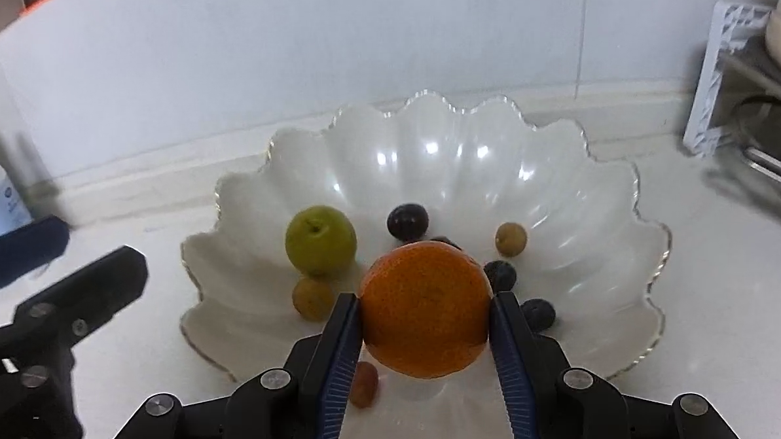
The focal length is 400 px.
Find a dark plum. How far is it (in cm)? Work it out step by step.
Position in the image: (407, 221)
Edge pixels: (387, 227), (428, 219)
Size in the image = sqrt((428 - 387)^2 + (227 - 219)^2) = 42 px
True size: about 3.0 cm
Distance = focal length * true size / size in the image = 400 * 3.0 / 42 = 28.6 cm
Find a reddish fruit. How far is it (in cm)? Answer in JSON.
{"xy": [365, 385], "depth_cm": 19.4}
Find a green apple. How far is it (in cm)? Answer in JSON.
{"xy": [320, 240], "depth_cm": 24.5}
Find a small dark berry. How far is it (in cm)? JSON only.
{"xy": [537, 312], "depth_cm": 22.2}
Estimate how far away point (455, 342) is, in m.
0.112
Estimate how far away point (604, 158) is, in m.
0.369
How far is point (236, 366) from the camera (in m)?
0.168
